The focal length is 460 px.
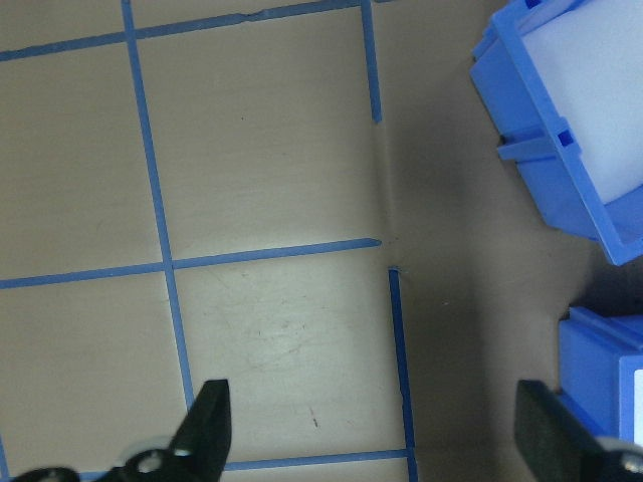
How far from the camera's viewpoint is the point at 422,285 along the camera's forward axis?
1.610ft

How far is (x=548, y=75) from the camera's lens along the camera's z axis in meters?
0.451

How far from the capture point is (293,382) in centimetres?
51.4

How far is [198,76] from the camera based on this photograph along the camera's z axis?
0.480m

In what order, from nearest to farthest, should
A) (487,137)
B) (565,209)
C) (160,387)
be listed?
(565,209), (487,137), (160,387)

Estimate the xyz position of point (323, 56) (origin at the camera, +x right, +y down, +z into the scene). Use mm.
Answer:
(-3, -187, 470)

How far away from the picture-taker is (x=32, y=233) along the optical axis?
1.684 feet

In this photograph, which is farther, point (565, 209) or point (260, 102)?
point (260, 102)

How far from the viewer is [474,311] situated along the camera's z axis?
0.490m

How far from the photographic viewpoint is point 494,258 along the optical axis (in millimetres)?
482

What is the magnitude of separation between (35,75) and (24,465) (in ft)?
1.474

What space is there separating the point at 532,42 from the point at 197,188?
1.201 feet

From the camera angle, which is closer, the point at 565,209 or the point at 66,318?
the point at 565,209

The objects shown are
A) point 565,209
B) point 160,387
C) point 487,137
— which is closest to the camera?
point 565,209

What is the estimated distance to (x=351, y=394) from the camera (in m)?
0.511

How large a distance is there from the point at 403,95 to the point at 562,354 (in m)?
0.314

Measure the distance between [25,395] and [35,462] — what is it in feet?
0.276

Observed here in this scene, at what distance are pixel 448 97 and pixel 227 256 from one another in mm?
282

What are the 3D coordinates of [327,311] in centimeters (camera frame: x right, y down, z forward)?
(0.1, 7.6, 50.1)

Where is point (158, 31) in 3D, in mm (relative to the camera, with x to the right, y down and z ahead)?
(-172, -216, 477)

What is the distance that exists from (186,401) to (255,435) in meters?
0.087

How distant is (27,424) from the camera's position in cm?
54.2

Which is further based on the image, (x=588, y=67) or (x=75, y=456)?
(x=75, y=456)
